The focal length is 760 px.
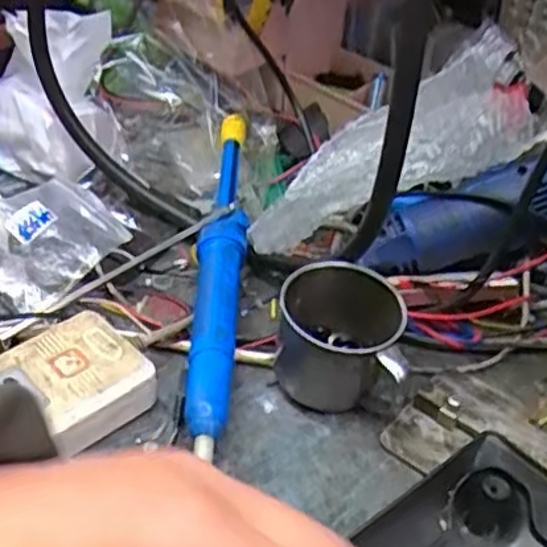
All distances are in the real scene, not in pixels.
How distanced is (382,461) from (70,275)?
23.1cm

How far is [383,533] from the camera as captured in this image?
0.353 m

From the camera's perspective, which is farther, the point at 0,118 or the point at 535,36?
the point at 535,36

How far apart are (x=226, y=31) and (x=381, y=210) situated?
268 mm

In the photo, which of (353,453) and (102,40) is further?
(102,40)

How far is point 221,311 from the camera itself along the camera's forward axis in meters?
0.465

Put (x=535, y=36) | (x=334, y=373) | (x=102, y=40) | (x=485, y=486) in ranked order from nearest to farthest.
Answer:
(x=485, y=486) < (x=334, y=373) < (x=102, y=40) < (x=535, y=36)

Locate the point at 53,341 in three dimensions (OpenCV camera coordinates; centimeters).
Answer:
(-12.9, 4.0, 43.5)

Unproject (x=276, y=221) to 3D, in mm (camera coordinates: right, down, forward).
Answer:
(1, -31, 472)

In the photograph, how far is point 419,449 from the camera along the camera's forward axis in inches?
17.19

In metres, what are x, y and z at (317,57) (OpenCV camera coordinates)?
(0.038, -0.192, 0.715)

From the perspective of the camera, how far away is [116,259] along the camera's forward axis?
510mm

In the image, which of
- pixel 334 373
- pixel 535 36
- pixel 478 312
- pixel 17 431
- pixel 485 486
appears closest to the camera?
pixel 17 431

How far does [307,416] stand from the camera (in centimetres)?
45.0

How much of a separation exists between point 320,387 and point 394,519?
96 mm

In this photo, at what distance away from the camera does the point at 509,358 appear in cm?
49.5

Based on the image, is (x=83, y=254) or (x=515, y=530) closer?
(x=515, y=530)

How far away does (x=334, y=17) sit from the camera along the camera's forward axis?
69.4 centimetres

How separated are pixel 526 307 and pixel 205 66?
0.324 metres

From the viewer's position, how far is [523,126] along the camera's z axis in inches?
19.76

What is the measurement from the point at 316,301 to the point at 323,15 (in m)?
0.314

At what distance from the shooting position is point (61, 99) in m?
0.556

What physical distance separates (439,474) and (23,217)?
298 millimetres
